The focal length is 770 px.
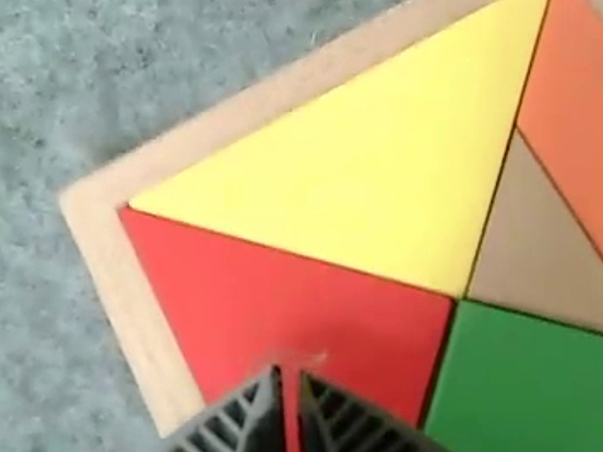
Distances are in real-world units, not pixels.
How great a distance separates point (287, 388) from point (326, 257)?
2.6 centimetres

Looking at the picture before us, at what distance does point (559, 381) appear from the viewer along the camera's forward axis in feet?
0.433

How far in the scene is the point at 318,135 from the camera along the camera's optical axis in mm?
158

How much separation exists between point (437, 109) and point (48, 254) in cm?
8.8

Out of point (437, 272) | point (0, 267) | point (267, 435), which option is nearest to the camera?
point (267, 435)

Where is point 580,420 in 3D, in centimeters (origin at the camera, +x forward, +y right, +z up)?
(12.9, 4.9, -3.4)

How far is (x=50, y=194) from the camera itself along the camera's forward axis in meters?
0.174

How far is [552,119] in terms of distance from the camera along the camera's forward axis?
147 mm

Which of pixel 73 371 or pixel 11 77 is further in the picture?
pixel 11 77

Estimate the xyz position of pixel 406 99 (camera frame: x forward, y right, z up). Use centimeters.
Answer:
(15.6, 2.1, 2.6)

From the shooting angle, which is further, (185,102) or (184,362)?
(185,102)

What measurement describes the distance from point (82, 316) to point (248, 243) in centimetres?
4.0

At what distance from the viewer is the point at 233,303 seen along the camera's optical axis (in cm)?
15.0

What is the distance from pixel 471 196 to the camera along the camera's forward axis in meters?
0.146

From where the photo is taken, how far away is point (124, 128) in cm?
17.5

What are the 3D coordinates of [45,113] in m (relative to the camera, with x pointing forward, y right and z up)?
(0.181, -0.057, 0.025)

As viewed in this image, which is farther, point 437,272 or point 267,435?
point 437,272

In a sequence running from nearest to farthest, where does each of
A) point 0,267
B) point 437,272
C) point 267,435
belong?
point 267,435, point 437,272, point 0,267

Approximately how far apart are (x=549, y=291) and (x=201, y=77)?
0.293 feet

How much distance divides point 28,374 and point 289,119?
0.075 metres

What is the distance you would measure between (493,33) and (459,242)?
0.045 m

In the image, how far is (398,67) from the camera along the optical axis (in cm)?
15.8

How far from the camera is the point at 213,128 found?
165 millimetres
